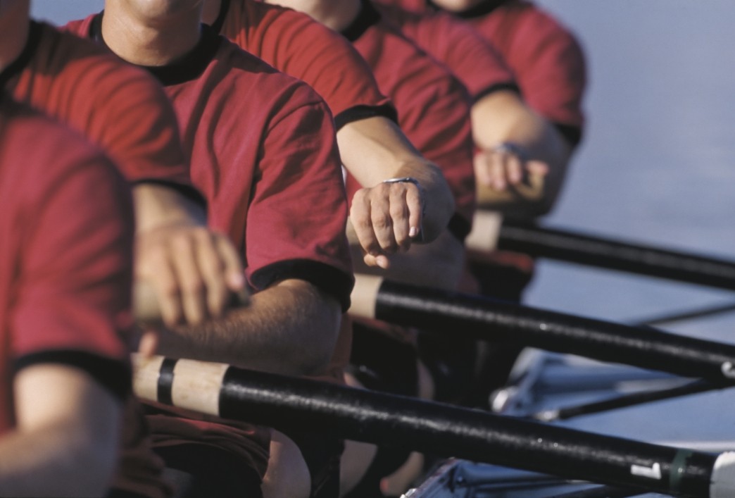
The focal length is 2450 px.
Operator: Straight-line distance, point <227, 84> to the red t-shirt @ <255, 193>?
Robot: 14 centimeters.
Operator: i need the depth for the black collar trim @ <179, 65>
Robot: 302 centimeters.
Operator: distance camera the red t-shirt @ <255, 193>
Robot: 304 centimeters.
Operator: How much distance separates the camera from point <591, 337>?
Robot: 347 centimeters.
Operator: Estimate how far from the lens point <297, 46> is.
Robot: 336 centimeters.
